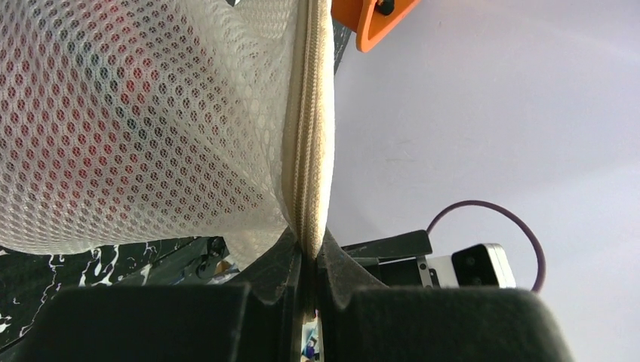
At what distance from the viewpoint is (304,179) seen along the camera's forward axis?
0.305 feet

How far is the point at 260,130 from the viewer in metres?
0.15

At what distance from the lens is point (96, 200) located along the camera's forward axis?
17.0cm

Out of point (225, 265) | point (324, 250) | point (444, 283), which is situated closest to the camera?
point (324, 250)

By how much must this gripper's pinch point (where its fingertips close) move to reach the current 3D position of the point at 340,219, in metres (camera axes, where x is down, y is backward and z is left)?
(0.072, -0.689, -0.070)

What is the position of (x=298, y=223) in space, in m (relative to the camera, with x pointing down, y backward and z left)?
(0.012, -0.099, 0.005)

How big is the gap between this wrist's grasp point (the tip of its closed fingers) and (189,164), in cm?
7.0

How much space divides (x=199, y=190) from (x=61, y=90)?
79 mm

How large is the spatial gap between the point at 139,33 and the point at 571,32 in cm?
73.9

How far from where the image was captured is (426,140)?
72.1 cm

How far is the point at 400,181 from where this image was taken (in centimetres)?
76.2

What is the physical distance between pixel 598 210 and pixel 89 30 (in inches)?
33.08

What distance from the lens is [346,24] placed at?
399 mm

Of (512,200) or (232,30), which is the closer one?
(232,30)

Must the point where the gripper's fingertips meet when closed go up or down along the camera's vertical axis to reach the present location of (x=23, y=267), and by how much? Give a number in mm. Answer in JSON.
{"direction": "down", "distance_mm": 45}

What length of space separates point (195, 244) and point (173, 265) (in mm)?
42

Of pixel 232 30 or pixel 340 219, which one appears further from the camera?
pixel 340 219

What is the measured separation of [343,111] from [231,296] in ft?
2.48

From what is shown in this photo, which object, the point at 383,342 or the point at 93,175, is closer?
the point at 383,342

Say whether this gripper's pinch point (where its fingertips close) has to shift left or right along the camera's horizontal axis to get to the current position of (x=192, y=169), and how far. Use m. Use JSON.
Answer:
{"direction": "left", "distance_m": 0.060}

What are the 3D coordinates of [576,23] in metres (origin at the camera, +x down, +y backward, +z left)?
(-0.293, -0.588, -0.480)

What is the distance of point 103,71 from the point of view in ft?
0.50

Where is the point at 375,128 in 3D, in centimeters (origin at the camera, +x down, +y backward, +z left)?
(-12.8, -75.1, -14.1)

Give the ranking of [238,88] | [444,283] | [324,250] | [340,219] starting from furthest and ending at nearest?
[340,219]
[444,283]
[238,88]
[324,250]

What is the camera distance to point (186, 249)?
0.46 metres

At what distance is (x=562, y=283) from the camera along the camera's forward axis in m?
0.70

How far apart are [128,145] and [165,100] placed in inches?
1.18
